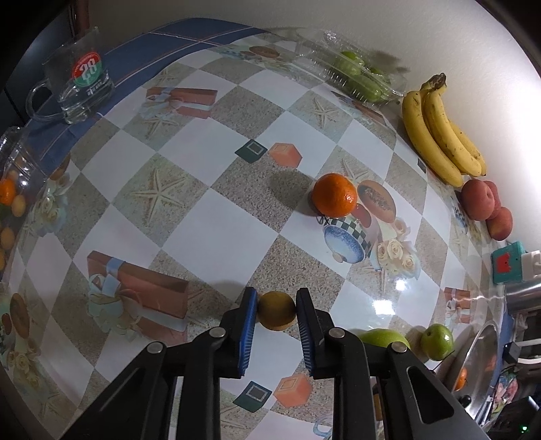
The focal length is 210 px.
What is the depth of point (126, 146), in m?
0.147
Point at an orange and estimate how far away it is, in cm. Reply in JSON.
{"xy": [333, 193], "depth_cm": 14.4}
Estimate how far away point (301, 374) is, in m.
0.131
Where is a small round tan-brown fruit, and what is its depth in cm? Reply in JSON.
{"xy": [277, 312], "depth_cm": 11.5}
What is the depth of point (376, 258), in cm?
17.3
